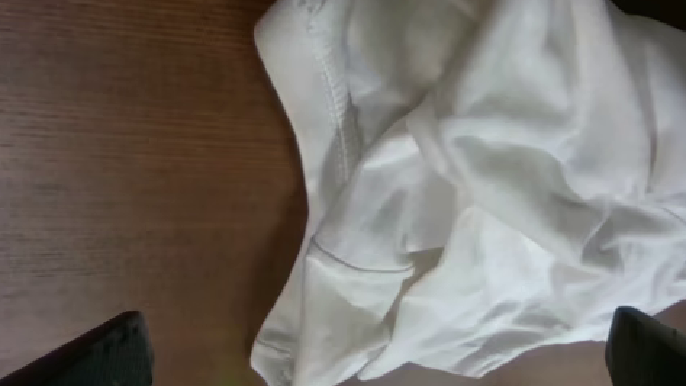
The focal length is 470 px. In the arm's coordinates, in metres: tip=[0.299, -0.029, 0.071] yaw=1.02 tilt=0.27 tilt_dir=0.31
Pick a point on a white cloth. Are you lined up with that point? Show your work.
White cloth: pixel (553, 144)
Where the gripper would land: (336, 142)
Error right in the image ≈ 0.067 m
Error up in the image ≈ 0.002 m
Image right, in the arm's axes = (cos(yaw), sin(yaw)) = (cos(1.02), sin(1.02)) = (0.523, 0.852)
Image up, in the arm's axes = (-sin(yaw), cos(yaw)) = (-0.852, 0.523)
Move = error right * image right + error up * image up = 0.067 * (0.523, 0.852) + 0.002 * (-0.852, 0.523) = (0.033, 0.058) m
New position = tip + move = (0.299, -0.029) + (0.033, 0.058) = (0.332, 0.029) m
Distance to move = sqrt(0.033^2 + 0.058^2) = 0.067 m
Lined up (within 0.02 m)? 0.067 >= 0.02, so no
